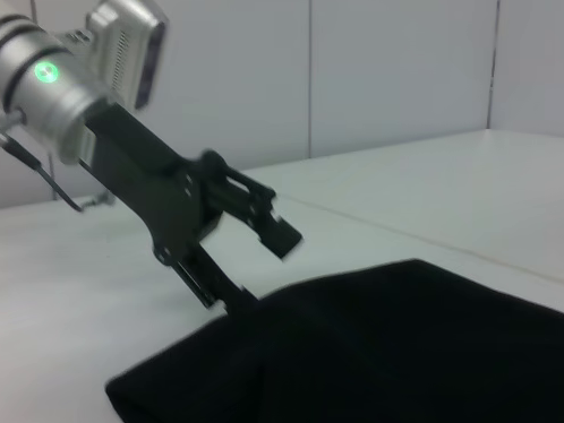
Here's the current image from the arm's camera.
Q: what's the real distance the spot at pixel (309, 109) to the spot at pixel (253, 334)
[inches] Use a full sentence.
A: Taking depth into account, the spot at pixel (309, 109) and the spot at pixel (253, 334) are 26.4 inches apart.
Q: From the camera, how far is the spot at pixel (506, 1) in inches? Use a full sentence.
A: The spot at pixel (506, 1) is at a depth of 46.9 inches.
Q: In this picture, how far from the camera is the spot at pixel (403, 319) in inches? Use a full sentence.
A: Looking through the camera, the spot at pixel (403, 319) is about 18.2 inches away.
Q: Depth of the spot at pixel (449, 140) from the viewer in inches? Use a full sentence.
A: In this image, the depth of the spot at pixel (449, 140) is roughly 46.6 inches.
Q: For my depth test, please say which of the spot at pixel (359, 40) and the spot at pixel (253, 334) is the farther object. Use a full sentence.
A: Seen from the camera, of the spot at pixel (359, 40) and the spot at pixel (253, 334) the further one is the spot at pixel (359, 40).
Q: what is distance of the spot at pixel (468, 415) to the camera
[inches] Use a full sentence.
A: The spot at pixel (468, 415) appears at a camera distance of 14.0 inches.
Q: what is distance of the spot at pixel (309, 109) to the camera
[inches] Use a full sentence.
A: In camera coordinates, the spot at pixel (309, 109) has a depth of 41.5 inches.
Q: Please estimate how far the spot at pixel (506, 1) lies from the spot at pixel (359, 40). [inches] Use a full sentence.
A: distance from the spot at pixel (506, 1) to the spot at pixel (359, 40) is roughly 11.9 inches
